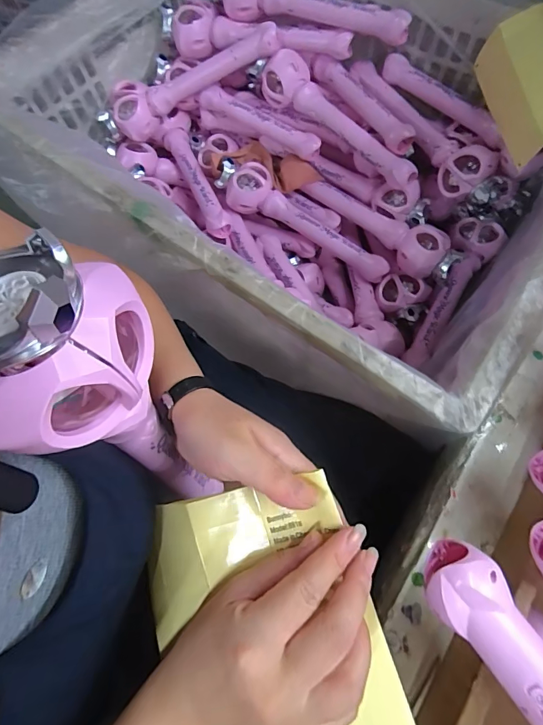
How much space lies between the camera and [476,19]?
567 millimetres

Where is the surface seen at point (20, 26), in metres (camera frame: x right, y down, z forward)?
(-0.375, -0.505, 0.530)

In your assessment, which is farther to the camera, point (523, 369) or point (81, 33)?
point (81, 33)

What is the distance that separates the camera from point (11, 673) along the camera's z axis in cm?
22.4

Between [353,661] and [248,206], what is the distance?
2.217 ft

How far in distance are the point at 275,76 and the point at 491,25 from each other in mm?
354

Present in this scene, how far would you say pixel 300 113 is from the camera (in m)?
0.70

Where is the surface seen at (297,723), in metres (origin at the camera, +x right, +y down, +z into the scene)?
(0.013, 0.172, 0.225)

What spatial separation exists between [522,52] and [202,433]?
2.352ft

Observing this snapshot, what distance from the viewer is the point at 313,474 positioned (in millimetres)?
257

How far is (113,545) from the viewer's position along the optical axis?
27.0 cm

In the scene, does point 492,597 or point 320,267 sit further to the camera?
point 320,267

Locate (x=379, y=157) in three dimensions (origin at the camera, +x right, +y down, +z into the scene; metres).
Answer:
(0.192, -0.367, 0.665)

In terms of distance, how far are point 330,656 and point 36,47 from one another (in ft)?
2.68

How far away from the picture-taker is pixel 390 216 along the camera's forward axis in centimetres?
70.1

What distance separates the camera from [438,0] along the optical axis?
0.57 meters

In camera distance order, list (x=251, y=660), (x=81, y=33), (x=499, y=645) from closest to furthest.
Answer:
1. (x=251, y=660)
2. (x=499, y=645)
3. (x=81, y=33)

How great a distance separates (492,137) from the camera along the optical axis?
0.64m

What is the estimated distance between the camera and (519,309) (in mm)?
390

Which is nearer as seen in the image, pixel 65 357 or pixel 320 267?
pixel 65 357

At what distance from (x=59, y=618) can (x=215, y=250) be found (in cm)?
32.9

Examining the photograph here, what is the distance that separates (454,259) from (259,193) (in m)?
0.36

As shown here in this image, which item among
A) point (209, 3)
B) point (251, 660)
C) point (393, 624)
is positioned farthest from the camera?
point (209, 3)
